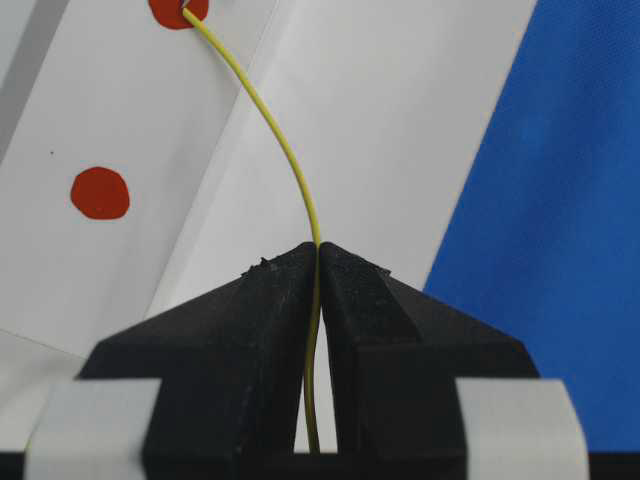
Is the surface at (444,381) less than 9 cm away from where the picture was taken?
Yes
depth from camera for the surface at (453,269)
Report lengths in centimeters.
24.0
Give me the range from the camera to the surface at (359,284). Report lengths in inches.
4.5
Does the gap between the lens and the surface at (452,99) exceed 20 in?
No
